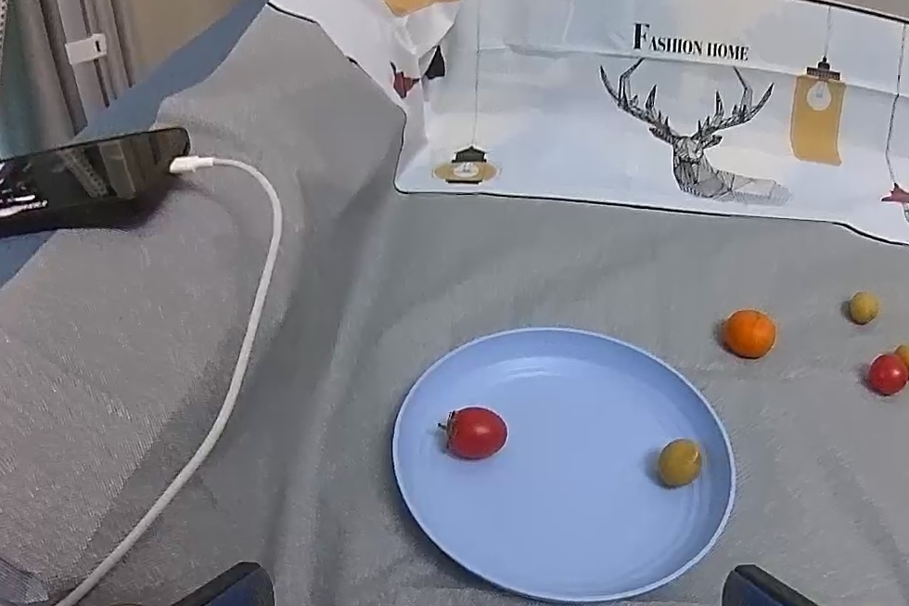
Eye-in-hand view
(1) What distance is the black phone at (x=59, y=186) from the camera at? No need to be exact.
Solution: 11in
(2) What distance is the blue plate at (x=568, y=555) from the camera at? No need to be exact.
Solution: 14in
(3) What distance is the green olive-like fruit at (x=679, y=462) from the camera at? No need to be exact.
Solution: 15in
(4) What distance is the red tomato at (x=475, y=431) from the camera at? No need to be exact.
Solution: 15in
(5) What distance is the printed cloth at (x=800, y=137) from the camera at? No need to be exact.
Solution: 27in
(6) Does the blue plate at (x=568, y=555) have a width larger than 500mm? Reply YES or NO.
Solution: NO
